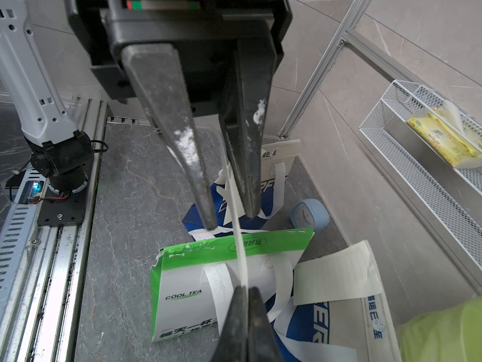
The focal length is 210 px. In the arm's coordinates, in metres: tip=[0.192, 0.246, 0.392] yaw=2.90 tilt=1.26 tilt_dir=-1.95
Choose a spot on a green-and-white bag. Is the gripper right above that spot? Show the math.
Green-and-white bag: pixel (189, 281)
Going straight down, the gripper lands: below the image
Gap right in the image ≈ -0.010 m
Gap up in the image ≈ 0.056 m
Image right, in the arm's axes = (cos(yaw), sin(yaw)) = (cos(2.90), sin(2.90)) = (-0.971, 0.239)
Image up, in the arm's axes = (-sin(yaw), cos(yaw)) = (-0.239, -0.971)
Move = gap right × image right + gap up × image up = -0.010 × (-0.971, 0.239) + 0.056 × (-0.239, -0.971) = (-0.004, -0.057) m
Goal = tip + move = (0.192, 0.246) + (-0.004, -0.057) = (0.188, 0.189) m
Length of the move = √((-0.004)² + (-0.057)²) = 0.057 m
Lined up (within 0.02 m)? 0.057 ≥ 0.02, so no
